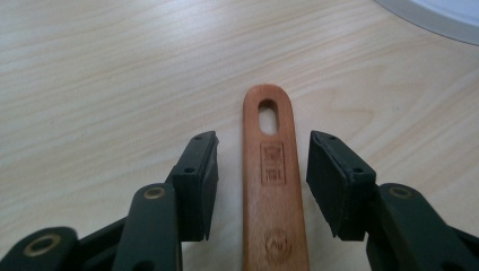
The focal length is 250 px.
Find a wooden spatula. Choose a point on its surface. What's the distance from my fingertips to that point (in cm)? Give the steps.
Where the fingertips would meet: at (261, 149), depth ≈ 11.2 cm
Wooden spatula: at (272, 191), depth ≈ 10.3 cm
Forward = object depth - fingertip depth = 10.3 - 11.2 = -0.9 cm
Right of the fingertips ≈ 0.4 cm
Down from the fingertips ≈ 1.7 cm
Straight-line distance = sqrt(forward^2 + right^2 + down^2) = sqrt((-0.9)^2 + 0.4^2 + 1.7^2) = 2.0 cm
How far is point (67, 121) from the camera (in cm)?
11.9
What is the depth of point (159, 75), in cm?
13.4
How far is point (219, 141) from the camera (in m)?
0.12
